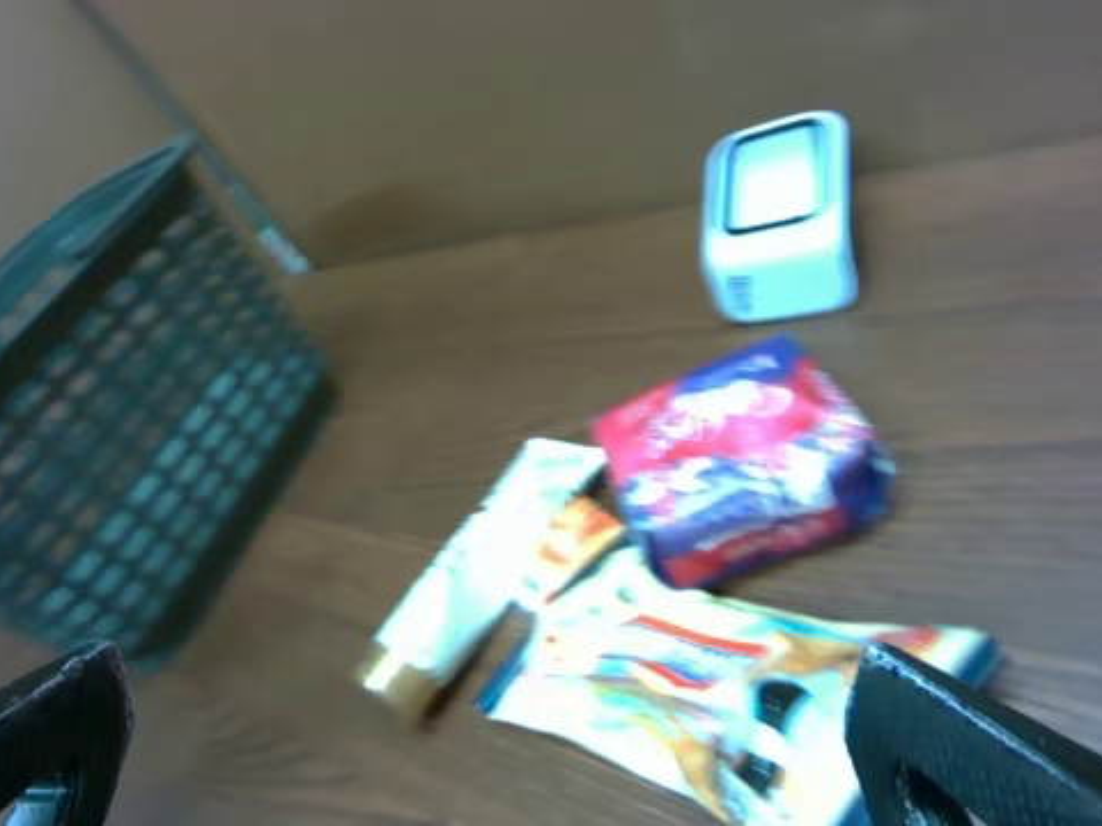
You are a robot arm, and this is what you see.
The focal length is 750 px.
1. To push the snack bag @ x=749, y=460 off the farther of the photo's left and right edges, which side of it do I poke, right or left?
Right.
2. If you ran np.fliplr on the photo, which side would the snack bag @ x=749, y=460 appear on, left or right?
Left.
